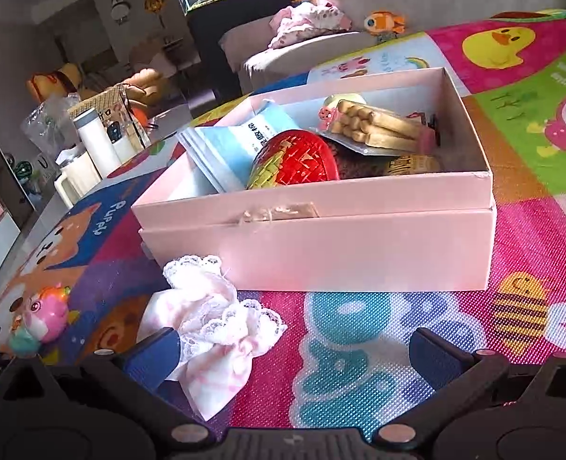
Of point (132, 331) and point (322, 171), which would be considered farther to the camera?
point (132, 331)

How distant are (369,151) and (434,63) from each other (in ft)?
0.994

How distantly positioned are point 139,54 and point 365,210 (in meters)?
3.958

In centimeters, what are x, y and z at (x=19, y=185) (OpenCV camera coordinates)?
(-230.3, -41.5, 242.8)

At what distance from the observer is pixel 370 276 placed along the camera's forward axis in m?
0.172

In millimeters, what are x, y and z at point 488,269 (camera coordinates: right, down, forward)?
(97, 18, 146)

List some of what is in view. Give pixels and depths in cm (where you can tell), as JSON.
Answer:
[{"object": "pink box", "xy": [312, 240], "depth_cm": 16.7}, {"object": "play mat", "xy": [548, 268], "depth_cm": 14.9}, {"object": "lace-edged cloth", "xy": [213, 325]}, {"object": "blue packet", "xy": [237, 140], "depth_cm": 24.5}]

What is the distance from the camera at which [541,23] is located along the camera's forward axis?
320mm

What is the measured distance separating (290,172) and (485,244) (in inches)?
4.11

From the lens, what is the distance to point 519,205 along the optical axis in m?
0.193

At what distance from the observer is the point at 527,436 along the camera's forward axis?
0.140 ft

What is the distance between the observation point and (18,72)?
2.988m

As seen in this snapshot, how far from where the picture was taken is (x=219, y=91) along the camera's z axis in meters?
2.306

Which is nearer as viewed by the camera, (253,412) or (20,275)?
(253,412)

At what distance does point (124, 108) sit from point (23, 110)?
331.7 centimetres

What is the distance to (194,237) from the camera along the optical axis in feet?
0.628

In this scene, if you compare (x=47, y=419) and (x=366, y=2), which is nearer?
(x=47, y=419)

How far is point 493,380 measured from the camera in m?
0.067
